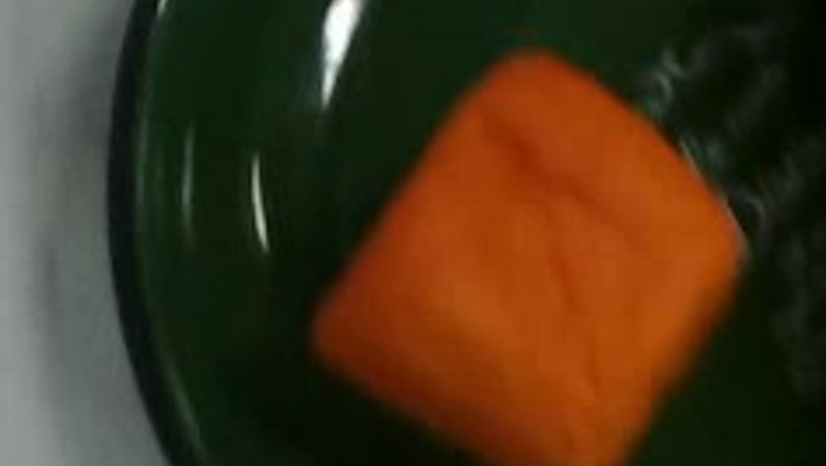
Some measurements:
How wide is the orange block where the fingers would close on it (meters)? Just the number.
0.050
